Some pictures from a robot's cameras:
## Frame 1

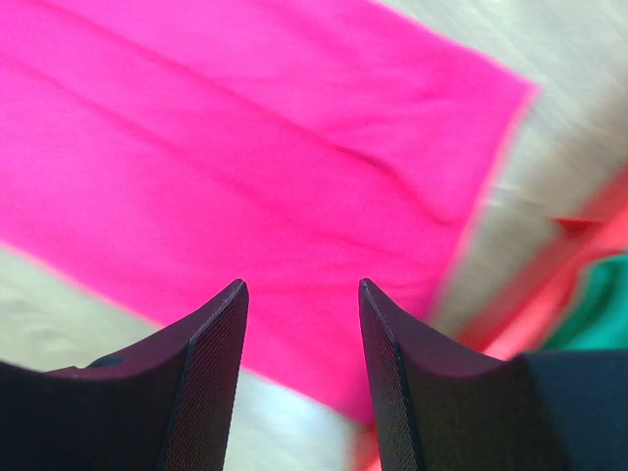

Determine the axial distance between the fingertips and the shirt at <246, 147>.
12 cm
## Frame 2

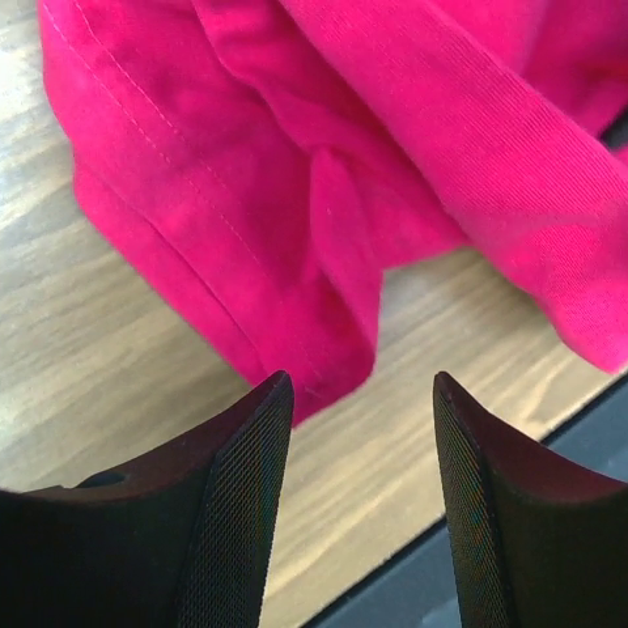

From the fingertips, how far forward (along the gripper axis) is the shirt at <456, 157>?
2 cm
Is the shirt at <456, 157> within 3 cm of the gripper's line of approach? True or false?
false
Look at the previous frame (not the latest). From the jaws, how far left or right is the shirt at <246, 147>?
left 4 cm
